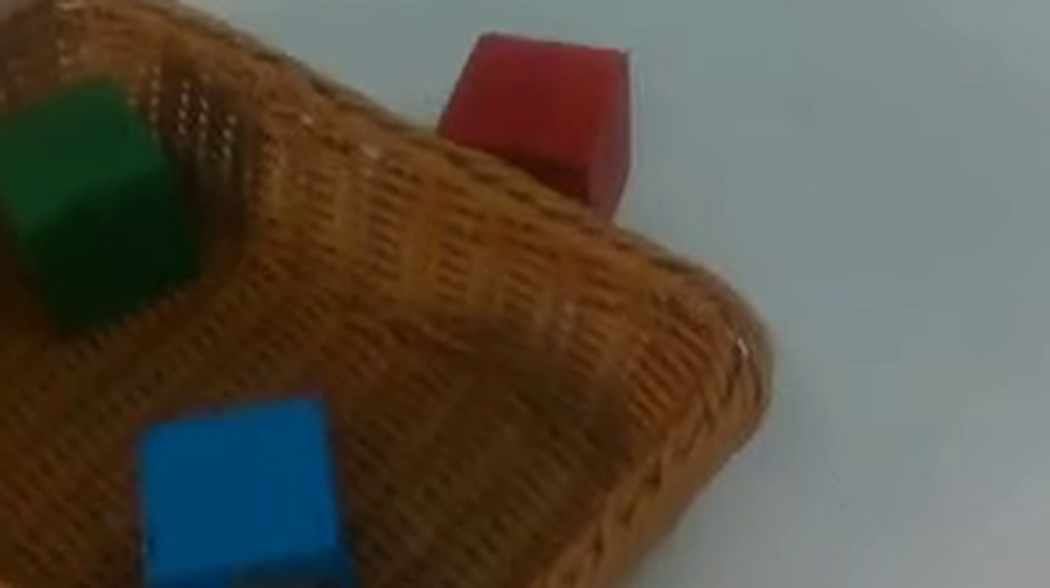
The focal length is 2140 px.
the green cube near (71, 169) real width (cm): 5.0
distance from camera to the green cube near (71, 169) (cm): 63.3
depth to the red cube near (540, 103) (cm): 64.7
